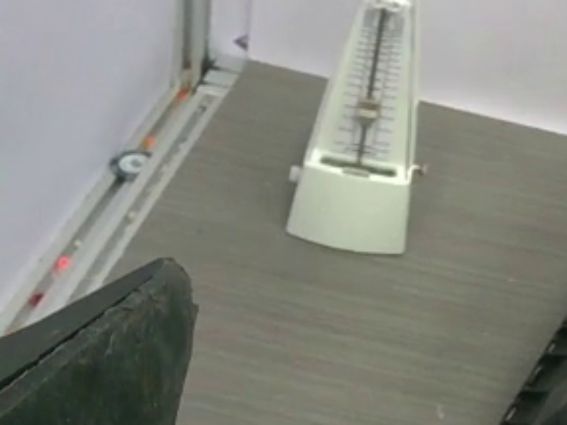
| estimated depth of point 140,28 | 29.7 inches |
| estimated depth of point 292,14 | 33.5 inches |
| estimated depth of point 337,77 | 23.5 inches |
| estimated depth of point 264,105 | 31.3 inches |
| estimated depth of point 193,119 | 31.3 inches |
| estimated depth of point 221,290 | 24.3 inches |
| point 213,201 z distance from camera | 27.1 inches |
